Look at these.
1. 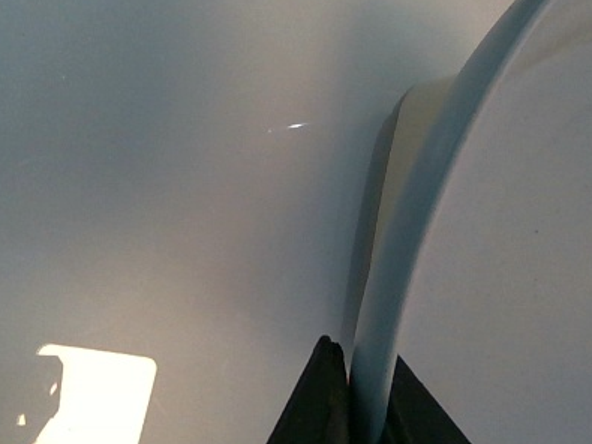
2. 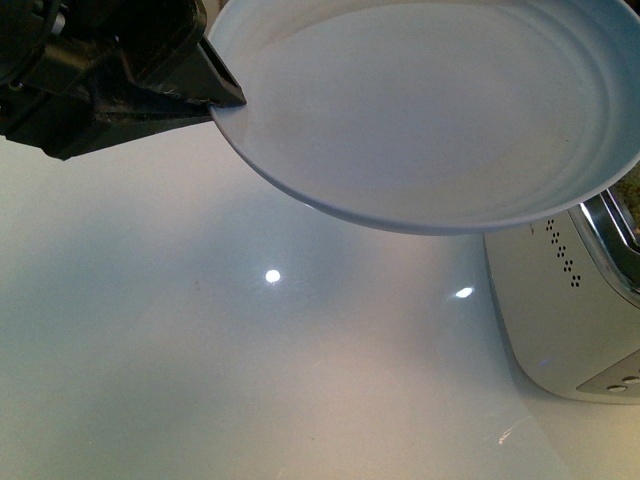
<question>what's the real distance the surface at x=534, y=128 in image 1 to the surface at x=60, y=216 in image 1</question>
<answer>29.2 centimeters</answer>
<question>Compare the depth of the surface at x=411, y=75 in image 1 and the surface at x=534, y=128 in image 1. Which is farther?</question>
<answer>the surface at x=411, y=75 in image 1</answer>
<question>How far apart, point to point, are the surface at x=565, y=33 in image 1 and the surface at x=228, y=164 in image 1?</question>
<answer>30.3 centimeters</answer>
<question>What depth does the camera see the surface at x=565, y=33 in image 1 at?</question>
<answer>12.2 centimeters</answer>
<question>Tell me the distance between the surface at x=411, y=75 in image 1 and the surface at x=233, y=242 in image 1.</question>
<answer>21.4 centimeters</answer>
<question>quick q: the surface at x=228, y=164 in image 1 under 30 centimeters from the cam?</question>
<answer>no</answer>
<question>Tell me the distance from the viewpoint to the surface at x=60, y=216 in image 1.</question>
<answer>34.8 centimeters</answer>
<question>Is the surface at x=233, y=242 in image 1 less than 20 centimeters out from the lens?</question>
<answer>no</answer>
